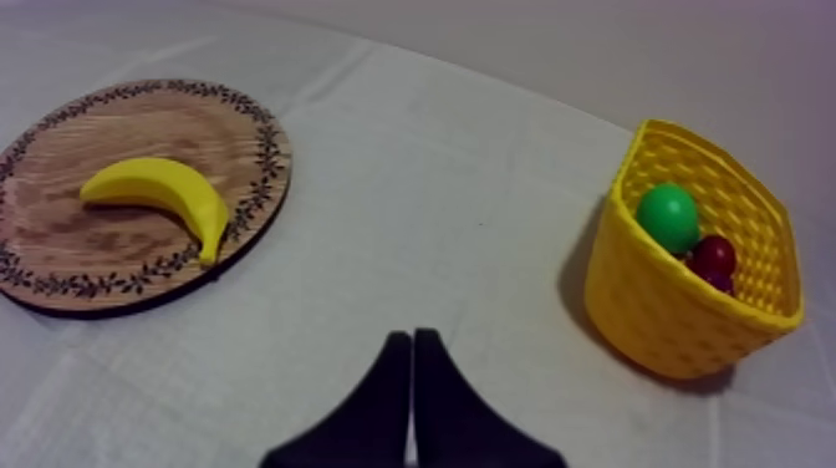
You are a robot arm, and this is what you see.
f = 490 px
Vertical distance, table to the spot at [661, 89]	71 mm
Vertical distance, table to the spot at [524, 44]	57 mm
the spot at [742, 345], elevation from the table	74 mm
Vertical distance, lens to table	264 mm
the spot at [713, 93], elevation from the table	99 mm
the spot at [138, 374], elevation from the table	0 mm
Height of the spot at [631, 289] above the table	62 mm
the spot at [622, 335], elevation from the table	21 mm
